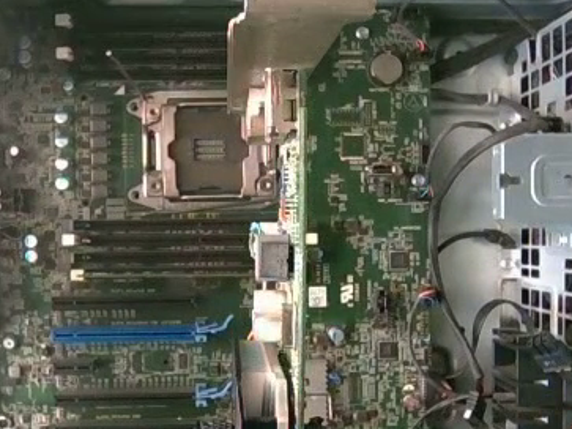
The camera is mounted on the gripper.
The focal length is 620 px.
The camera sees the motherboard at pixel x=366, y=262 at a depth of 41 centimeters.
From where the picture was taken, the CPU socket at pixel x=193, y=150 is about 39 centimeters away.
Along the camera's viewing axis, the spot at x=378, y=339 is 40 centimeters out.
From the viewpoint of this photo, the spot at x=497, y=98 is 43 centimeters away.
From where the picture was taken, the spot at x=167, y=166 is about 39 centimeters away.
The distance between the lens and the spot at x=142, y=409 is 39 centimeters.
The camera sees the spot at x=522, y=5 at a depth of 41 centimeters.
